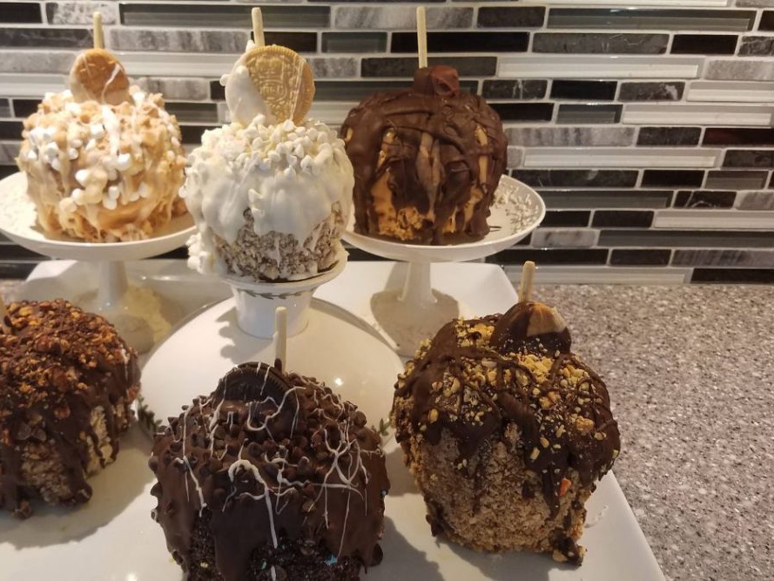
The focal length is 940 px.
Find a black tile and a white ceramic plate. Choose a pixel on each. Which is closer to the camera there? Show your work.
Black tile: pixel (649, 20), depth: about 60.3 cm
White ceramic plate: pixel (29, 236), depth: about 54.1 cm
Depths: 54.1 < 60.3
Answer: white ceramic plate
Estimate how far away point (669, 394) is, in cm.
59.8
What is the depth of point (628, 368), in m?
0.623
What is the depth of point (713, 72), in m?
0.621
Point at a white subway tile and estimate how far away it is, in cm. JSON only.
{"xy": [599, 65], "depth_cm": 62.1}
